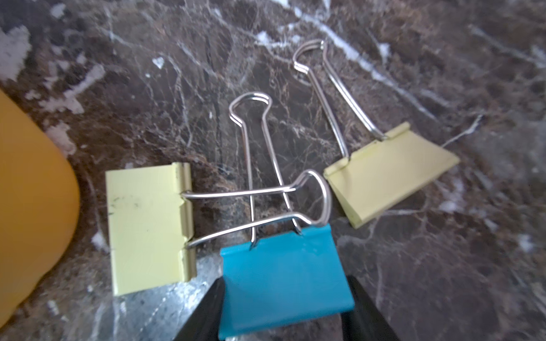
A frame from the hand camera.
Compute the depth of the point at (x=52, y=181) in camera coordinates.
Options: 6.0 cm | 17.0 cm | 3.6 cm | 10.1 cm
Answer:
10.1 cm
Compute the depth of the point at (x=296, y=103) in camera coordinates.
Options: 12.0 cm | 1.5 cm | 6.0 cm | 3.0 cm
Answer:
12.0 cm
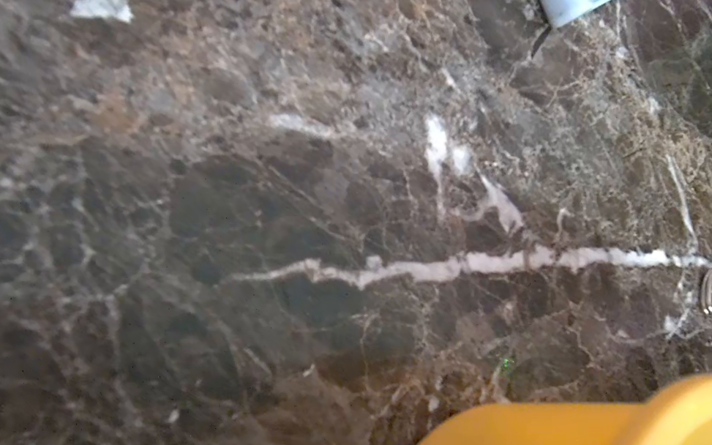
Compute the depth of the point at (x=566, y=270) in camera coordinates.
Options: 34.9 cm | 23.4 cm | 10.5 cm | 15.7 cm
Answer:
15.7 cm
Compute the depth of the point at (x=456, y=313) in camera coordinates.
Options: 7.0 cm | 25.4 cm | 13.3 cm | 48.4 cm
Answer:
13.3 cm
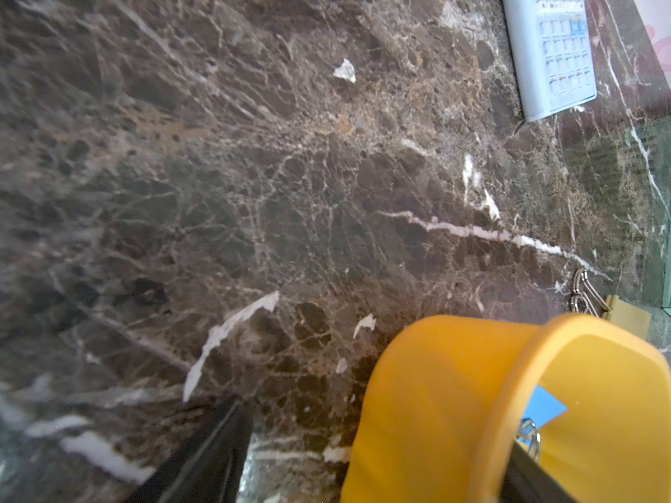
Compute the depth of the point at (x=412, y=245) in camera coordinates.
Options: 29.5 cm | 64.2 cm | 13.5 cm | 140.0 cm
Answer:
13.5 cm
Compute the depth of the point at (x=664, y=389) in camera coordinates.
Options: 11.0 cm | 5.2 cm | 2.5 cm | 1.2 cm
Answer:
11.0 cm
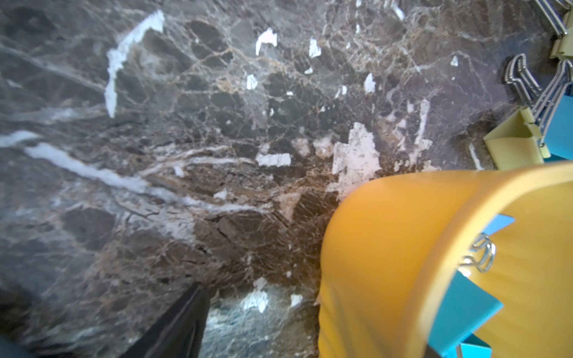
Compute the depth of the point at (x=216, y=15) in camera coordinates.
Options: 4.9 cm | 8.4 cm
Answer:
8.4 cm
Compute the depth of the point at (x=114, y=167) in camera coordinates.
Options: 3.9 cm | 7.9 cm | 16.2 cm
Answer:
7.9 cm
